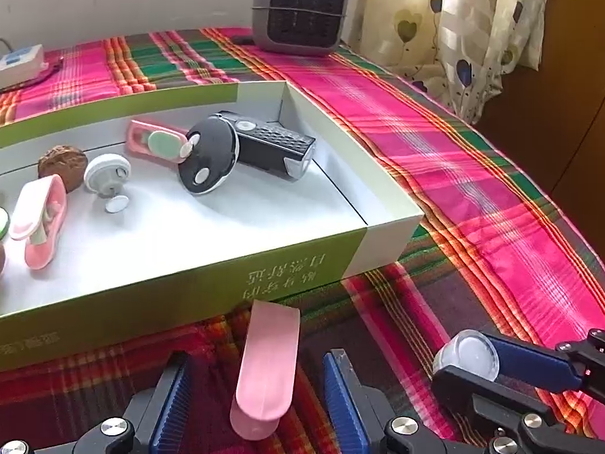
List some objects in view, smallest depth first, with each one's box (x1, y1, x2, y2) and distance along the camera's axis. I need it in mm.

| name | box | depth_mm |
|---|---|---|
| pink clip | [230, 300, 300, 440] | 103 |
| pink clip | [10, 175, 67, 270] | 134 |
| brown walnut | [38, 145, 88, 192] | 164 |
| black round device | [177, 115, 239, 195] | 177 |
| pink clip | [126, 119, 191, 164] | 183 |
| black rectangular device | [218, 110, 315, 179] | 188 |

